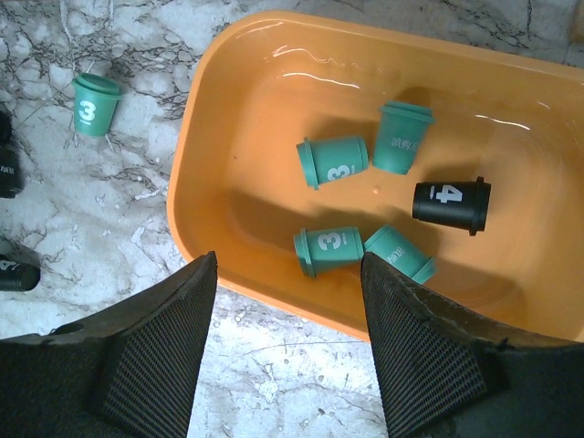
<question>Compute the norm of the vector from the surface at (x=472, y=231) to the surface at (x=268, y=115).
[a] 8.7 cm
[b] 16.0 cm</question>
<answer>b</answer>
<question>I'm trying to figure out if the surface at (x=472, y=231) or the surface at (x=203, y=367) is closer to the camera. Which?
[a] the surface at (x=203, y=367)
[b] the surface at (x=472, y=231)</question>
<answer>b</answer>
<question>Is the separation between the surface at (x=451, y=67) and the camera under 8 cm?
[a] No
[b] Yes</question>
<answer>a</answer>
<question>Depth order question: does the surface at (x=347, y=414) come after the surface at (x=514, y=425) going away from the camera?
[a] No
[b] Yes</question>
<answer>b</answer>
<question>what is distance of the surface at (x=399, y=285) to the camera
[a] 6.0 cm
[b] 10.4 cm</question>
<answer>b</answer>
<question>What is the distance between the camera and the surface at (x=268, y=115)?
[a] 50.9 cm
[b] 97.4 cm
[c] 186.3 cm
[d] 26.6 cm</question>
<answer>d</answer>
